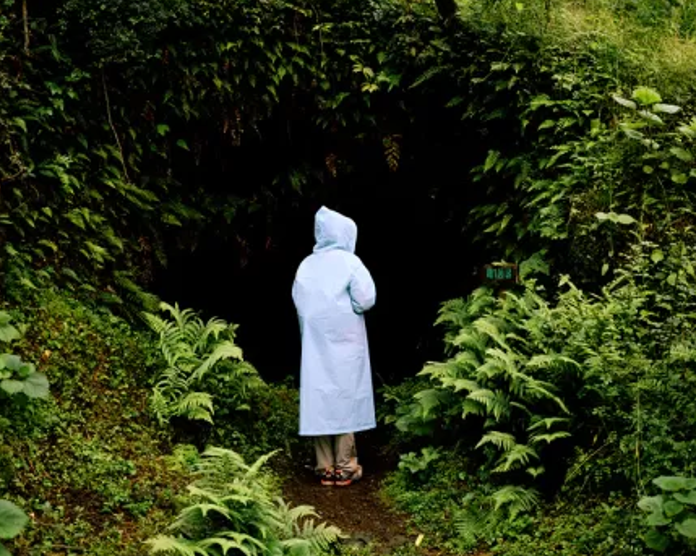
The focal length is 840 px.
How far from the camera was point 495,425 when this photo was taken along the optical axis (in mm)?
7560

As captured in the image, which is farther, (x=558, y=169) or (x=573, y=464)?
(x=558, y=169)

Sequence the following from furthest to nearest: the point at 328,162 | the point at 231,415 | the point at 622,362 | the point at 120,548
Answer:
the point at 328,162, the point at 231,415, the point at 622,362, the point at 120,548

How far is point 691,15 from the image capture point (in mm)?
10990

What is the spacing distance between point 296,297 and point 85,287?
83.3 inches

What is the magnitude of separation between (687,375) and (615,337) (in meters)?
0.75

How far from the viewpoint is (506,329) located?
26.8 ft

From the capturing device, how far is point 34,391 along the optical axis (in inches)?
248

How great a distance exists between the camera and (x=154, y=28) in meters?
8.55

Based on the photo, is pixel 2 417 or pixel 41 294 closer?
pixel 2 417

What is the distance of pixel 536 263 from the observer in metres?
8.72

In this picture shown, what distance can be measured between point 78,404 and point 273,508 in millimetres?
1954

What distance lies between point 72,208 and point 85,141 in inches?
27.5

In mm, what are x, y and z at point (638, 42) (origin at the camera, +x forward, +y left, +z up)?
(10002, -3442, 2789)

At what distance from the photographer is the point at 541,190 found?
9.10 metres

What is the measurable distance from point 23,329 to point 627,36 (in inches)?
294

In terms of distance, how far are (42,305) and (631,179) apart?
5.89 meters

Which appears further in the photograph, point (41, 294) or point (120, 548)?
point (41, 294)

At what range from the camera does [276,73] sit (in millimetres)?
9650

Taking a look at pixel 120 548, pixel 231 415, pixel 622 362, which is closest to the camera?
pixel 120 548

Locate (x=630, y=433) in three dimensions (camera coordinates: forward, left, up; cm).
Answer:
(656, -219, -121)

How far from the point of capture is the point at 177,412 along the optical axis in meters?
7.55

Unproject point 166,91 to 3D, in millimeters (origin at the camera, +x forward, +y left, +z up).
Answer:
(8902, 1940, 1991)
